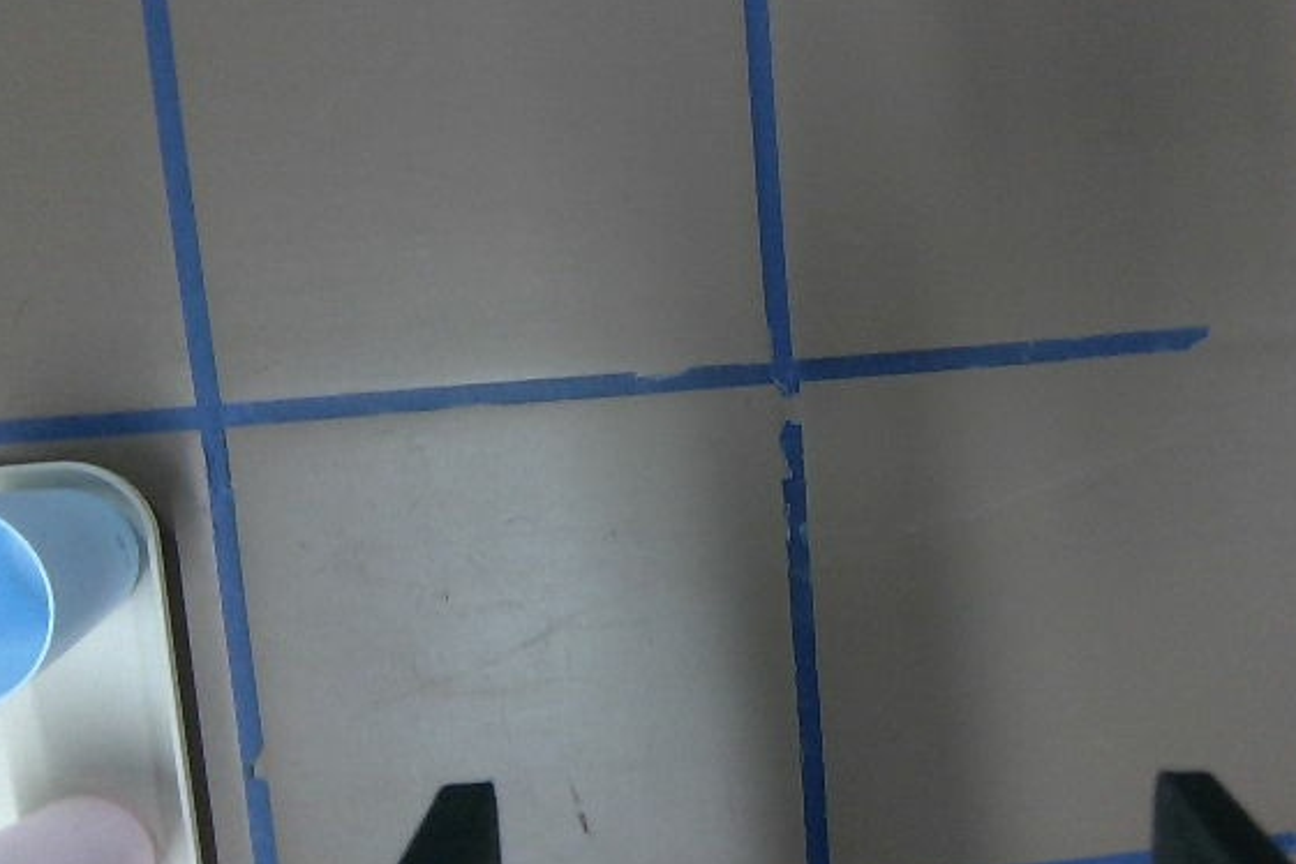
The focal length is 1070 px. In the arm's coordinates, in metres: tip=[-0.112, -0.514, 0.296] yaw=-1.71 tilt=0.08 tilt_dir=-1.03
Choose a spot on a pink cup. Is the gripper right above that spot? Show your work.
Pink cup: pixel (75, 862)
Going straight down, the gripper lands at: (730, 503)
Offset right in the picture ≈ -0.255 m
Offset up in the picture ≈ -0.123 m
Picture right, in the arm's axes = (cos(yaw), sin(yaw)) = (cos(-1.71), sin(-1.71)) = (-0.139, -0.990)
Picture up, in the arm's axes = (-sin(yaw), cos(yaw)) = (0.990, -0.139)
Move = offset right × picture right + offset up × picture up = -0.255 × (-0.139, -0.990) + (-0.123) × (0.990, -0.139) = (-0.086, 0.270) m
Goal = tip + move = (-0.112, -0.514) + (-0.086, 0.270) = (-0.198, -0.244) m
Distance to move = √((-0.086)² + 0.270²) = 0.283 m
Lined up (within 0.02 m)? 0.283 ≥ 0.02, so no
